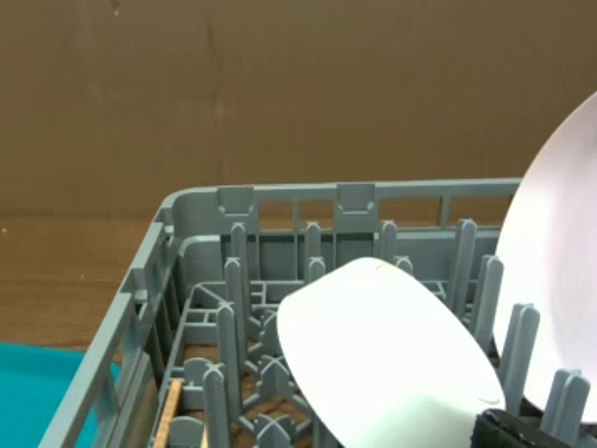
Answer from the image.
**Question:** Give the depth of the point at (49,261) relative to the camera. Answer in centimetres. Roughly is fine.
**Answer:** 55 cm

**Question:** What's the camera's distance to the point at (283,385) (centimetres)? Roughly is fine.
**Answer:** 35 cm

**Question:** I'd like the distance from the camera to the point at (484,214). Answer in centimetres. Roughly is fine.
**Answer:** 45 cm

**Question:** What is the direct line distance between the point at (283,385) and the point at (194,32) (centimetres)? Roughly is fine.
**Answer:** 38 cm

